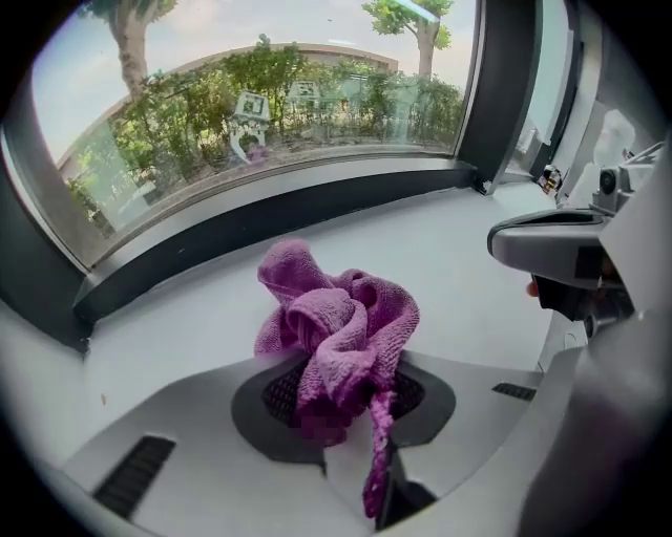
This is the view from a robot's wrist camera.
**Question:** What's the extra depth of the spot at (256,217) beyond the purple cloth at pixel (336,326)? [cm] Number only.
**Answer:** 9.6

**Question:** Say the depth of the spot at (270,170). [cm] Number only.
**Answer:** 19.6

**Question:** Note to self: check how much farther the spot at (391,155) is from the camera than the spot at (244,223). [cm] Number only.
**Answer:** 9.9

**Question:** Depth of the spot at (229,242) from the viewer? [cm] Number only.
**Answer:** 16.3

